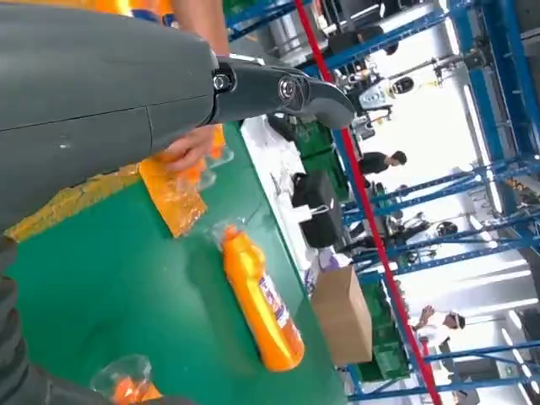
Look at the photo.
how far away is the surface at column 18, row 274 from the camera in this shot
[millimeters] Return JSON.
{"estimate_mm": 318}

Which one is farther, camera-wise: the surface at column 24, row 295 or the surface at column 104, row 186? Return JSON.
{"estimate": "surface at column 104, row 186"}

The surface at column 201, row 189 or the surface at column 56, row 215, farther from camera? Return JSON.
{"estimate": "surface at column 201, row 189"}

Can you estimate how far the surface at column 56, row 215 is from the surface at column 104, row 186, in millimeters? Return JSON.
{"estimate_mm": 80}

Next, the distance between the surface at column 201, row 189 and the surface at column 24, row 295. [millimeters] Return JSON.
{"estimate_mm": 361}

